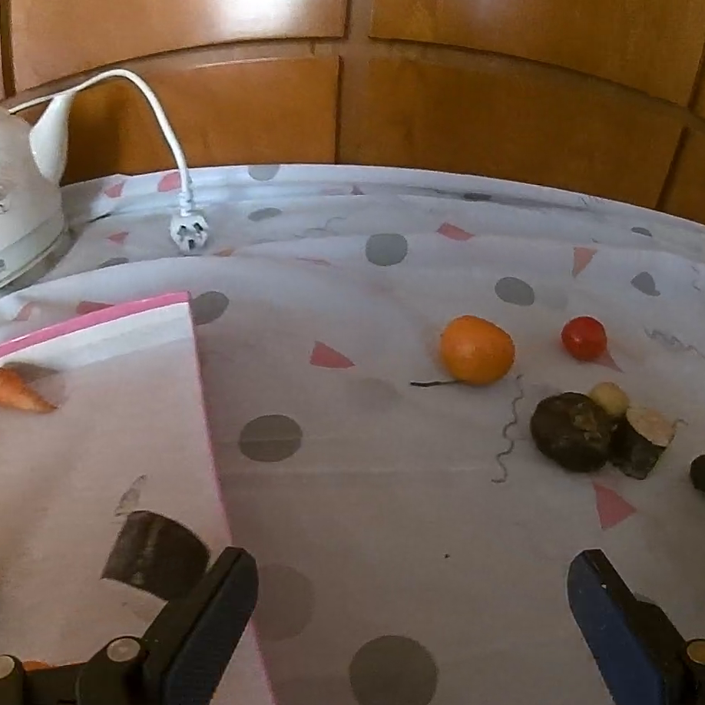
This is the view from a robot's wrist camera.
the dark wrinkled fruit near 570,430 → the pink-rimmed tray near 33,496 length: 26.2 cm
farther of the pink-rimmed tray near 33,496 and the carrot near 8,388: the carrot
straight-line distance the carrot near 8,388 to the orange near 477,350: 26.9 cm
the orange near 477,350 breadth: 4.1 cm
